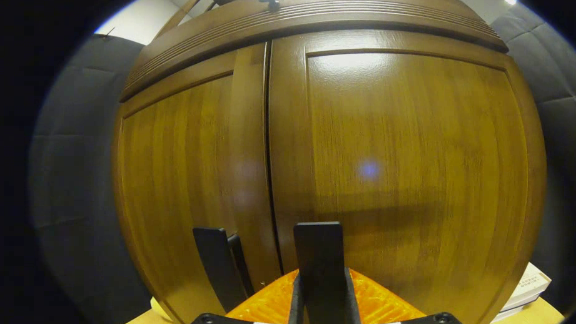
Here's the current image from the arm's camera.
If I'm looking through this camera, how far away is the surface at 331,250? Use millimetres. Return JSON. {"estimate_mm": 105}
For this image, determine the depth of the surface at 373,54. Use millimetres. Return JSON. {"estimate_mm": 131}
How much is the distance from the surface at 458,64 to the surface at 222,161? Use millimetres. Return JSON. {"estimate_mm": 226}
The surface at 294,64 is how far from the camera? Use millimetres. Return JSON. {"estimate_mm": 147}
